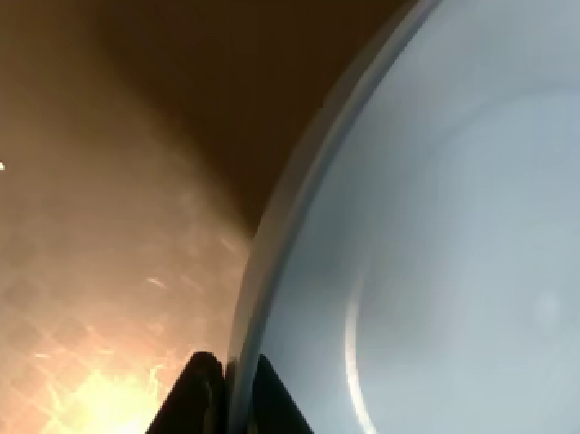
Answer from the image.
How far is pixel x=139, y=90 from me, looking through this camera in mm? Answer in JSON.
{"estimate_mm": 205}
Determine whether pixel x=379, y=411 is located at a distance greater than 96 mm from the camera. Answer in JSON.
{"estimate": true}
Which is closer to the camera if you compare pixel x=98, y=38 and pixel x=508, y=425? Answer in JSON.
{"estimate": "pixel x=508, y=425"}
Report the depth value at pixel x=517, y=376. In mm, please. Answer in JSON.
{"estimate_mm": 143}
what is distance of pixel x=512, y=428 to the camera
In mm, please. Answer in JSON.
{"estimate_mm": 147}
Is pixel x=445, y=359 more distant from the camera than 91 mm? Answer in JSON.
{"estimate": true}
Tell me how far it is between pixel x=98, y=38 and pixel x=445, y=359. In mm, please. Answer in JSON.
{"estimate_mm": 166}
